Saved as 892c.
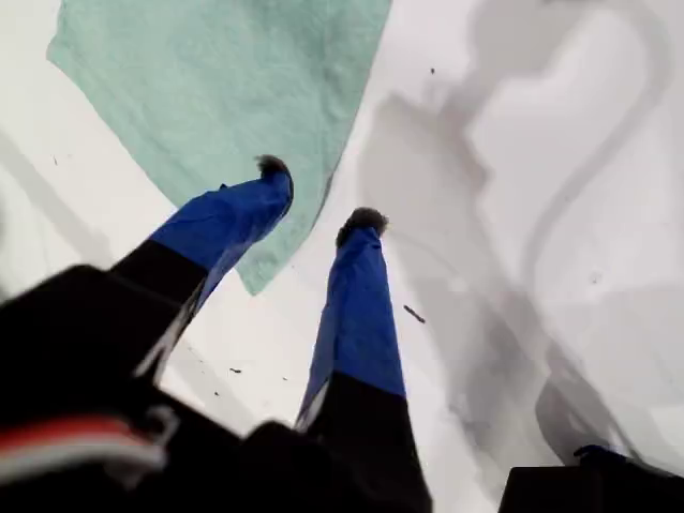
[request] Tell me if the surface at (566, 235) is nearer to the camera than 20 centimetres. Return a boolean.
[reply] false
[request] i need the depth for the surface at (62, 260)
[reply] 47.7 centimetres
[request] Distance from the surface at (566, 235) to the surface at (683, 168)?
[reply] 5.8 centimetres
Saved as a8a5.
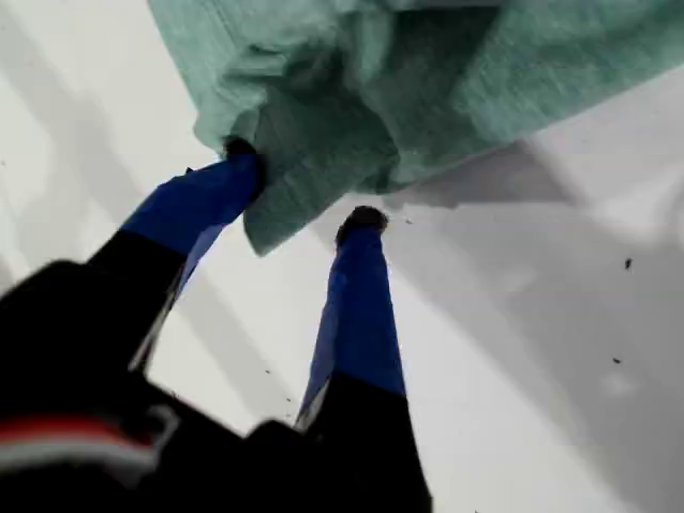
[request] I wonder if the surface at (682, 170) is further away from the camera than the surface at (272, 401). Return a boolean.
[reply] false
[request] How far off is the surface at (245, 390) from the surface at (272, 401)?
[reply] 1.7 centimetres
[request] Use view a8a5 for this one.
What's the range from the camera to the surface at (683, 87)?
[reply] 10.5 centimetres
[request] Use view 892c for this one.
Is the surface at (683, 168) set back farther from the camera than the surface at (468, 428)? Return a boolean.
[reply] false
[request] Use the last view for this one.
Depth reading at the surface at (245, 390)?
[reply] 24.7 centimetres
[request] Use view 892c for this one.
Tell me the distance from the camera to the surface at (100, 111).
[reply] 41.4 centimetres
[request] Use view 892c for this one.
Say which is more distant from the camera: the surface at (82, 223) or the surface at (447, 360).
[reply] the surface at (82, 223)
